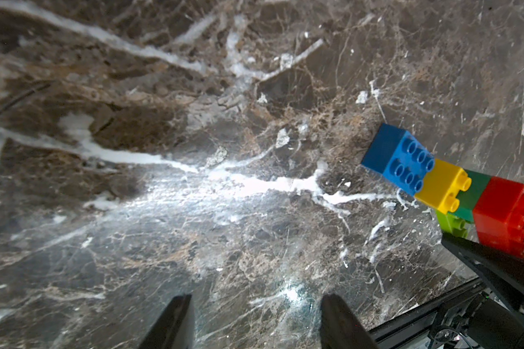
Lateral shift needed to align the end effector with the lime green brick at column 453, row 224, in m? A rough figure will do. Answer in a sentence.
Measured sideways from the fingers, the position of the lime green brick at column 453, row 224 is 0.16m to the right.
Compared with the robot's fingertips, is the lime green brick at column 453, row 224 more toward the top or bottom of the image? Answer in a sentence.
The lime green brick at column 453, row 224 is closer to the top edge than the robot's fingertips.
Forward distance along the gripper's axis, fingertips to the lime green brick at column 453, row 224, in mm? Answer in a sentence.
Measured along the approach axis, the fingertips are short of the lime green brick at column 453, row 224 by 115mm.
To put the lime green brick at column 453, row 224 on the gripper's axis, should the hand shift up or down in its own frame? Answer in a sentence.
In the tool frame, pointing straight at the lime green brick at column 453, row 224 requires the gripper to move down.
